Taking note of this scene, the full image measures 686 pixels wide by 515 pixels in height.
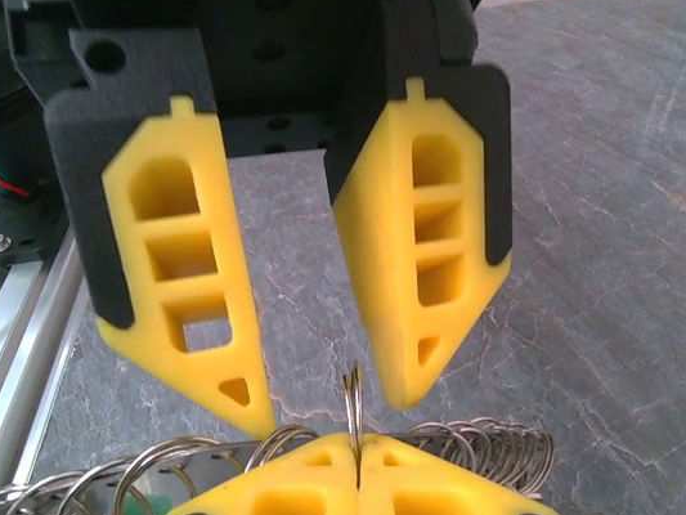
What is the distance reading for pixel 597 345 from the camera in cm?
25.6

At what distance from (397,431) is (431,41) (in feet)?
0.614

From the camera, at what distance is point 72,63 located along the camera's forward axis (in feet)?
0.344

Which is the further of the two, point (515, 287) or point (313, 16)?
point (515, 287)

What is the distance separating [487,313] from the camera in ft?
0.913

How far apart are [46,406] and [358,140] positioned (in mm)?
248

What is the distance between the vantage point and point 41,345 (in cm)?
30.2

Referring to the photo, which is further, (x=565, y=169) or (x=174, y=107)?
(x=565, y=169)

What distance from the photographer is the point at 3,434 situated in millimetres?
263

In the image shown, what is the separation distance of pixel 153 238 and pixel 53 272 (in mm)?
309

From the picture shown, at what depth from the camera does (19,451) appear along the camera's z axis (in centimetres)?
25.5

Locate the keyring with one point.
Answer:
[354,406]

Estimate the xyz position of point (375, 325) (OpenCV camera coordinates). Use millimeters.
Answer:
(8, 16, 117)

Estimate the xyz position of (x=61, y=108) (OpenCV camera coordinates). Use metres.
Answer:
(-0.045, -0.024, 0.082)

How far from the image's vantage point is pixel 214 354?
0.091 meters

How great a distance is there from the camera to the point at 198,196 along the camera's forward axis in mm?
87

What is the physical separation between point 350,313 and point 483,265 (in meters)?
0.192

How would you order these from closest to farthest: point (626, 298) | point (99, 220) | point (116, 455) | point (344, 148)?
point (99, 220)
point (344, 148)
point (116, 455)
point (626, 298)
